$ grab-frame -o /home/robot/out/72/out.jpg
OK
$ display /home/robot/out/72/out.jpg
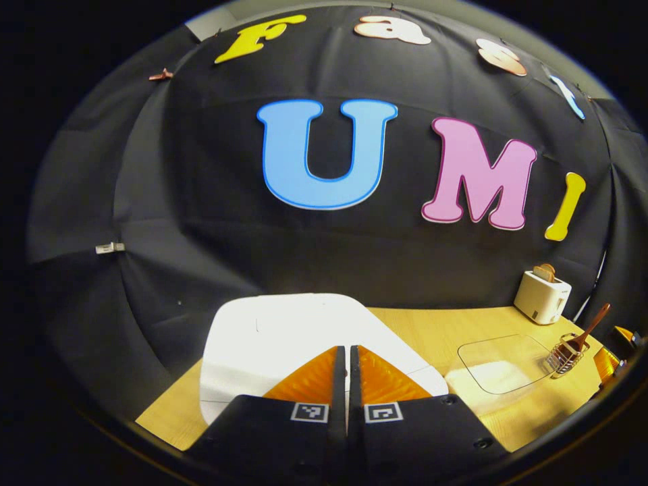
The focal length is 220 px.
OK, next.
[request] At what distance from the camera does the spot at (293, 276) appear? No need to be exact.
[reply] About 61 cm.
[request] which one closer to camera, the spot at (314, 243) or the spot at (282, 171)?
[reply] The spot at (282, 171).
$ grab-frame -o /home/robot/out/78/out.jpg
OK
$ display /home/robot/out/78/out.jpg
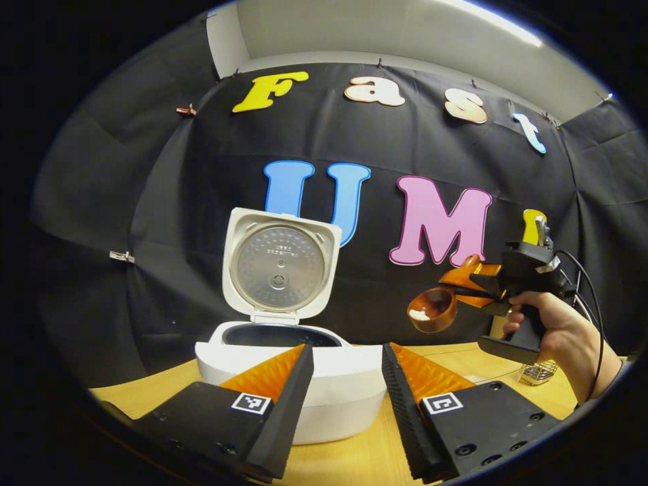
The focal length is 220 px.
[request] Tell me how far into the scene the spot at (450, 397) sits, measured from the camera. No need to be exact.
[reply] About 5 cm.
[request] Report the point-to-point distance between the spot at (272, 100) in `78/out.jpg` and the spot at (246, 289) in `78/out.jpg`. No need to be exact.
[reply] About 78 cm.
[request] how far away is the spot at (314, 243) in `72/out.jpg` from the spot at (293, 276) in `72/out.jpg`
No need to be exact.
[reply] About 14 cm.
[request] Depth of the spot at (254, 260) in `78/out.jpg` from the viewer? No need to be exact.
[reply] About 42 cm.
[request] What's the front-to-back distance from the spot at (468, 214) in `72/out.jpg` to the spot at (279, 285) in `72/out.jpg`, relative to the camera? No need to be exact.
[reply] About 17 cm.
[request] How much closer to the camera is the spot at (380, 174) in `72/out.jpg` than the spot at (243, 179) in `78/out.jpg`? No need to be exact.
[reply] 20 cm.
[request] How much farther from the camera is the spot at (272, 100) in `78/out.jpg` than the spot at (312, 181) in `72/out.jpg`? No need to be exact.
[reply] 19 cm.
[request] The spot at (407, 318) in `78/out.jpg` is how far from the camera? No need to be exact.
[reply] About 63 cm.
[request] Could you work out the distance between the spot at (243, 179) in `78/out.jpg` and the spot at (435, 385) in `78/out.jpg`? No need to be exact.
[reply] About 73 cm.
